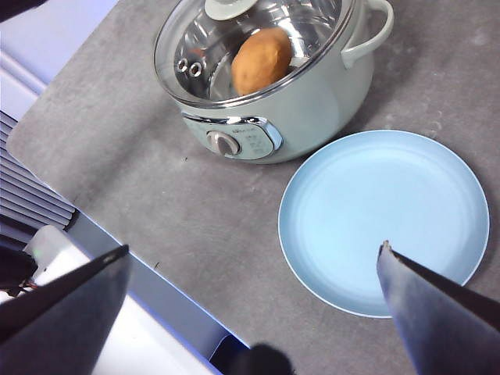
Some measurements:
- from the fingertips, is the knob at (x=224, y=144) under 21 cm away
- No.
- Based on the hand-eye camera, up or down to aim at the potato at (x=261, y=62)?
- In image space, the end effector points at the potato at (x=261, y=62) after moving up.
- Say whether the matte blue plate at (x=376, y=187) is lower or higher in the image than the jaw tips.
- The matte blue plate at (x=376, y=187) is higher in the image.
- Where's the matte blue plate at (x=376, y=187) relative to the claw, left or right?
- The lateral correction needed for the matte blue plate at (x=376, y=187) is to the right.
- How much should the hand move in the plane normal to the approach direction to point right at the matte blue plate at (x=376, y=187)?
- The in-plane displacement from the gripper axis to the matte blue plate at (x=376, y=187) amounts to 13.2 cm right and 6.8 cm down.
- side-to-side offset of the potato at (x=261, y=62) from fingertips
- The lateral move that lines the hand up with the potato at (x=261, y=62) is 0.7 cm right.
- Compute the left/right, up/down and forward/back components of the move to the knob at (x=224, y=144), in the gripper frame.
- The hand-frame displacement from the fingertips to the knob at (x=224, y=144) is 3.4 cm left, 2.5 cm down and 26.4 cm forward.
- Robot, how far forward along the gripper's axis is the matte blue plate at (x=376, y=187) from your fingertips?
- Moving straight along its axis, the tool tip reaches the level of the matte blue plate at (x=376, y=187) after 24.5 cm.
